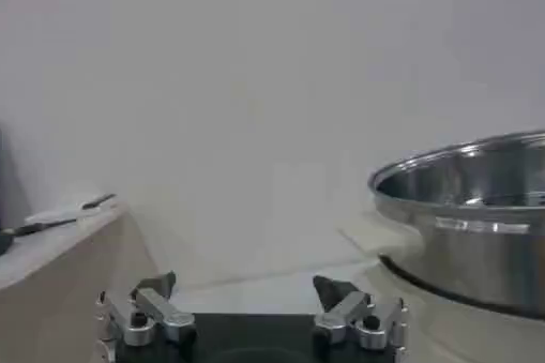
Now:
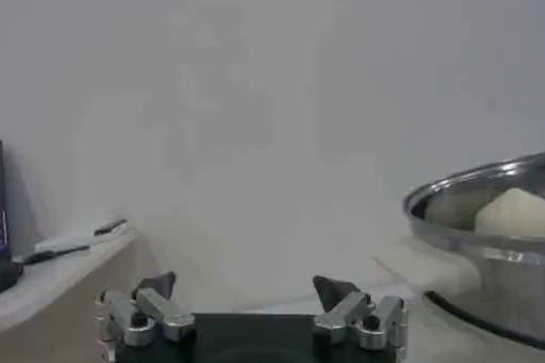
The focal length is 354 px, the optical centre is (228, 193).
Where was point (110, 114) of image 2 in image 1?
[99, 90]
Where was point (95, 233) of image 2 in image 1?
[83, 207]
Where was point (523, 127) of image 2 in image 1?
[494, 113]
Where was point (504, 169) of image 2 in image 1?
[464, 151]
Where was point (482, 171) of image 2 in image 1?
[445, 153]
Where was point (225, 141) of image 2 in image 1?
[211, 120]
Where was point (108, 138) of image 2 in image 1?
[97, 115]
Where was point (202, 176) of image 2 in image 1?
[188, 153]
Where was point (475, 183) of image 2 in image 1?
[438, 163]
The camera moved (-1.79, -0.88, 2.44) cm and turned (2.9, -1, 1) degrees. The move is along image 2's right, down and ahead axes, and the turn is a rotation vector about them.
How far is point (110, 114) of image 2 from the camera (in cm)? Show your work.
Same point in image 1: (99, 90)
Lens distortion: small
Without the rotation = (99, 90) rotated by (-2.9, 1, -1) degrees = (106, 112)
Parallax in x = 106 - 110 = -4 px, too small to triangulate
Depth by eye ≈ 71.4 cm
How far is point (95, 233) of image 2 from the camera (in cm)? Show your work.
Same point in image 1: (83, 207)
Lens distortion: small
Without the rotation = (83, 207) rotated by (-2.9, 1, -1) degrees = (90, 227)
Parallax in y = 227 - 233 = -6 px, too small to triangulate
Depth by eye ≈ 66.4 cm
